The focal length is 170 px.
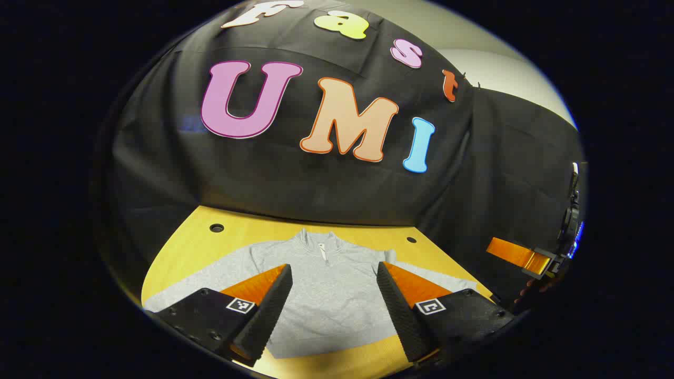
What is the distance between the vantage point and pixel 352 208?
0.662 m

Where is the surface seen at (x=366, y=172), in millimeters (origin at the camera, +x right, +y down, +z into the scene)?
(109, -88, 605)

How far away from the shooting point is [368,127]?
0.520 metres

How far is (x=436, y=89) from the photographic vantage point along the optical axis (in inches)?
19.38

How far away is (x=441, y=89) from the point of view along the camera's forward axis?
49.5cm

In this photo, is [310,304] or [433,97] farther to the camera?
[433,97]

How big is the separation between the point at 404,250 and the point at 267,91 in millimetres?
791

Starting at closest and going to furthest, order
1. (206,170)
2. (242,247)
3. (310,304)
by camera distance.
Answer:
(310,304) → (242,247) → (206,170)

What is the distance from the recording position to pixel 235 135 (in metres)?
0.431

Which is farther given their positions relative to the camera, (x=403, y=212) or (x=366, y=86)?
(x=403, y=212)

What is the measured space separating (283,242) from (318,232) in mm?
156

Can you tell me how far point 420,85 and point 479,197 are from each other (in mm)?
588

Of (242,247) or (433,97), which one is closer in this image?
(242,247)

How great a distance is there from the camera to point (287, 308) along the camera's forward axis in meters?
0.273

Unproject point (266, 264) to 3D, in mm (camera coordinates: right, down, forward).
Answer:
(-190, 215, 389)

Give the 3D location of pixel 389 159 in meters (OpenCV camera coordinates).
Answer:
(0.197, -0.148, 0.600)

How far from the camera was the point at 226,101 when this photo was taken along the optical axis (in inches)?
14.29

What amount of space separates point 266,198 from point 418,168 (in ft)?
2.031

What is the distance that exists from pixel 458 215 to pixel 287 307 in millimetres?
800

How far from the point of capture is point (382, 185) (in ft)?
2.109

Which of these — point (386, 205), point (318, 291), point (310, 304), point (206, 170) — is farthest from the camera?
point (386, 205)

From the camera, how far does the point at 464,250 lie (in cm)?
57.9

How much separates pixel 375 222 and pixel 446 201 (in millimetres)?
399
